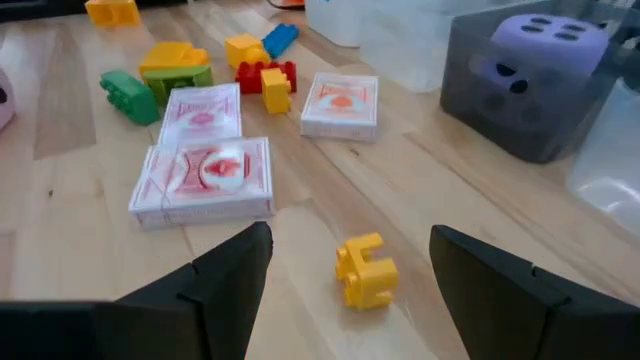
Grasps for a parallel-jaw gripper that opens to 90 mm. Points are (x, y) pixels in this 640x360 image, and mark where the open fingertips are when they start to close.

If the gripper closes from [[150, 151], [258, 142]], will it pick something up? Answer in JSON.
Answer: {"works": true}

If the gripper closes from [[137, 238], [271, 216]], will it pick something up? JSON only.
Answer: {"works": false, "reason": "finger_hits_object"}

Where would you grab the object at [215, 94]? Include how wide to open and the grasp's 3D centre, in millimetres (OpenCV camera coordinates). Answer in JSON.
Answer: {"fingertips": [[156, 133], [256, 135]], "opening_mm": 89, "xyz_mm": [-100, -42, 286]}

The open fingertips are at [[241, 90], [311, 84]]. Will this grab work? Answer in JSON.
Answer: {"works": true}

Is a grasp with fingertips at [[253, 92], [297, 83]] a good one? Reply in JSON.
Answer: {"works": true}

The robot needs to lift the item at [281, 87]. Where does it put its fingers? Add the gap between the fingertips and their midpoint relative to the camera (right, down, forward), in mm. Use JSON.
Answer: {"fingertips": [[252, 90], [297, 82]], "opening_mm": 46, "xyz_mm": [-43, -93, 317]}

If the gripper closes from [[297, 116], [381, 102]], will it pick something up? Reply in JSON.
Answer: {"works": true}

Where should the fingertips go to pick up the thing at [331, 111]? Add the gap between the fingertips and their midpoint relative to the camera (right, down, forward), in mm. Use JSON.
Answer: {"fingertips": [[299, 106], [384, 113]], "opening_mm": 84, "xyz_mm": [21, -71, 320]}

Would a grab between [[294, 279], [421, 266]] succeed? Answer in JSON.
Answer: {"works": true}

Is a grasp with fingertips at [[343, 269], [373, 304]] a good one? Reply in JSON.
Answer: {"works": false, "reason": "too_narrow"}

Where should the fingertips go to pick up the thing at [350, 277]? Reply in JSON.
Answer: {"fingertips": [[321, 291], [400, 272]]}

